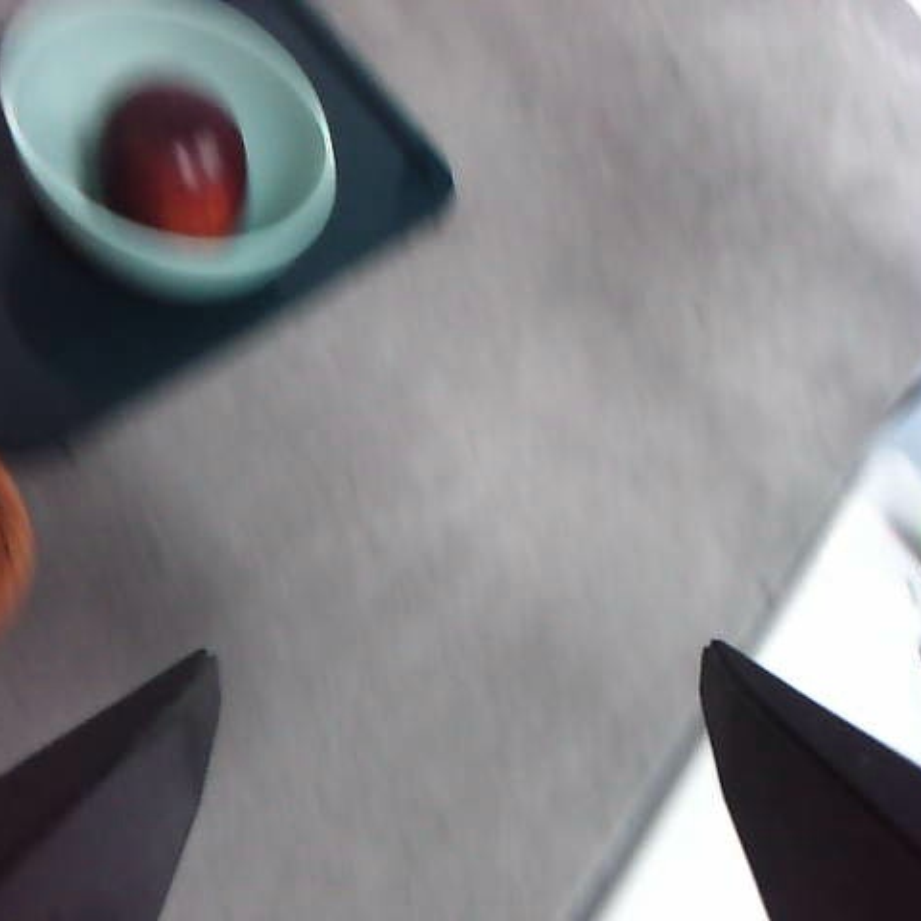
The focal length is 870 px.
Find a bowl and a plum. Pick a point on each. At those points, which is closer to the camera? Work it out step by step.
Bowl: pixel (288, 135), depth ≈ 38.6 cm
Plum: pixel (175, 162), depth ≈ 33.8 cm
Comparison: 33.8 < 38.6
Answer: plum
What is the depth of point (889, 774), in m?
0.085
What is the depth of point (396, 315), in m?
0.421
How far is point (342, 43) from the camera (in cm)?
46.6
